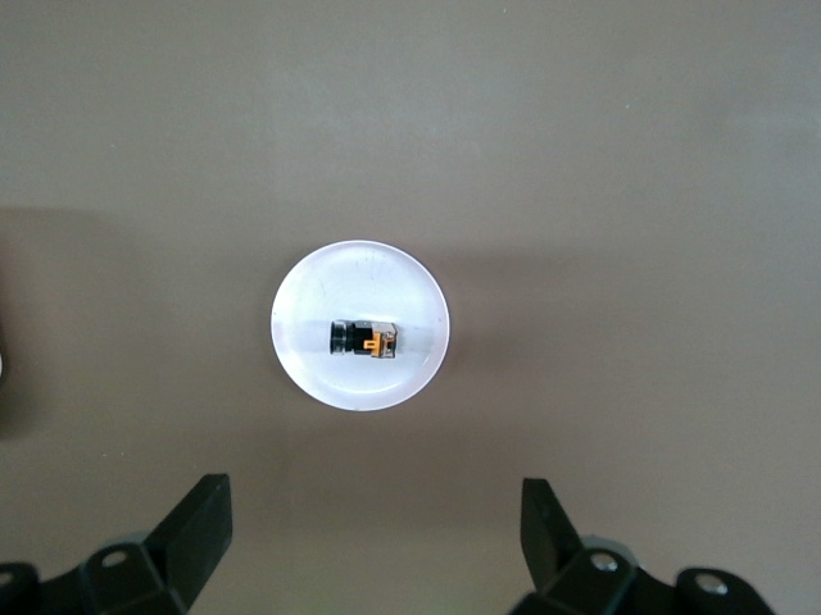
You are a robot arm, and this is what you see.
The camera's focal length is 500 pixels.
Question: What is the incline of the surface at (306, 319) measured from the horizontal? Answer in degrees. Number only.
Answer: 4

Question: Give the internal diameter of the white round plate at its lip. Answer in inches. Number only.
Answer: 6.9

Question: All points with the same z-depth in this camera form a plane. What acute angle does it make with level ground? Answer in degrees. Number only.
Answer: 14

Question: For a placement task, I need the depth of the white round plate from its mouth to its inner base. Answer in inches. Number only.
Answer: 0.6

